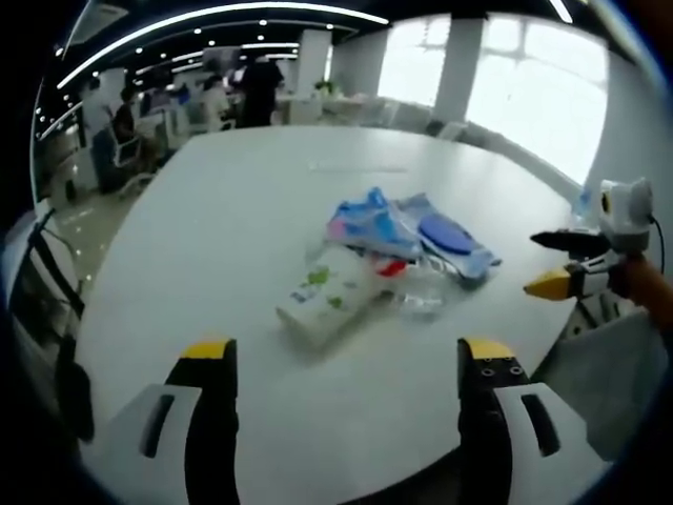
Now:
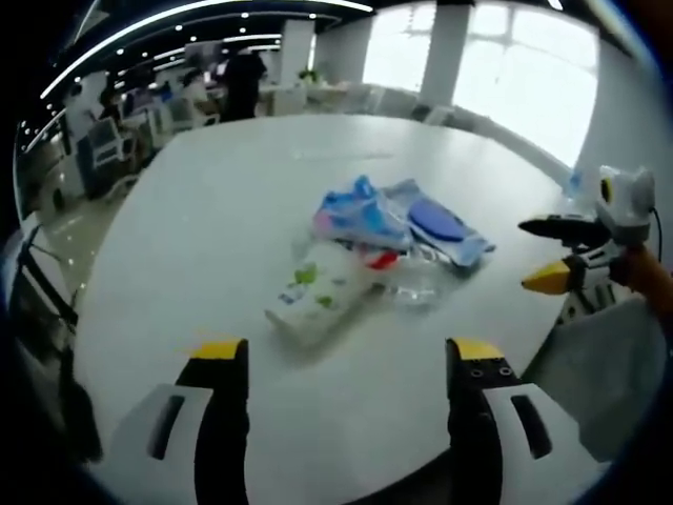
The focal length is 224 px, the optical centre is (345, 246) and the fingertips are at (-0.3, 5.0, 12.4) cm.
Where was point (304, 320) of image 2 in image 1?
[314, 319]
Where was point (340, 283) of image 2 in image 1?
[351, 286]
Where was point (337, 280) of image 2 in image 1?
[348, 283]
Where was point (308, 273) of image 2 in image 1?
[321, 274]
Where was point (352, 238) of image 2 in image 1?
[364, 245]
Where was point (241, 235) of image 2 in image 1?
[254, 238]
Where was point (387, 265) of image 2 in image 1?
[396, 273]
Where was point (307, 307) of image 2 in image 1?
[318, 307]
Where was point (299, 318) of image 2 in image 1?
[309, 316]
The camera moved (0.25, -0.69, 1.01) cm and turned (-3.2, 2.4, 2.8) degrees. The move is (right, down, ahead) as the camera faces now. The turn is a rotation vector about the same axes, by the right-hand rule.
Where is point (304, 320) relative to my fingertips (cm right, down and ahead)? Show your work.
Match in image 1: (314, 319)
Lens distortion: small
With the camera's turn undone = (314, 319) rotated by (3.2, -2.4, -2.8) degrees = (308, 307)
Parallax in y = 307 - 320 = -13 px
Pixels from centre = 307 - 246 = 61 px
Depth = (focal length * move down - pixels from centre * move ahead) / parallax = (224 * (-0.69) - 61 * 1.01) / (-13) = (-154.56 - 61.61) / (-13) = -216.17 / (-13) = 16.6 cm
Right of the camera ~ -3.2 cm
Down from the camera ~ 5.8 cm
Offset = (right, down, depth) - fingertips = (-3.2, 5.8, 16.6) - (-0.3, 5.0, 12.4) = (-2.9, 0.8, 4.2) cm
Between the fingers? no
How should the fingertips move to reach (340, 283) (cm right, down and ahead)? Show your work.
Match in image 1: (351, 286)
Lens distortion: small
With the camera's turn undone = (351, 286) rotated by (3.2, -2.4, -2.8) degrees = (343, 273)
Parallax in y = 273 - 283 = -10 px
Pixels from centre = 273 - 246 = 27 px
Depth = (focal length * move down - pixels from centre * move ahead) / parallax = (224 * (-0.69) - 27 * 1.01) / (-10) = (-154.56 - 27.27) / (-10) = -181.83 / (-10) = 18.2 cm
Right of the camera = (x - centre x) * depth / focal length = (340 - 345) * 18.2 / 224 = -0.4 cm
Down from the camera = (y - centre y) * depth / focal length = (283 - 246) * 18.2 / 224 = 3.0 cm
Offset = (right, down, depth) - fingertips = (-0.4, 3.0, 18.2) - (-0.3, 5.0, 12.4) = (-0.1, -2.0, 5.8) cm
Between the fingers? no
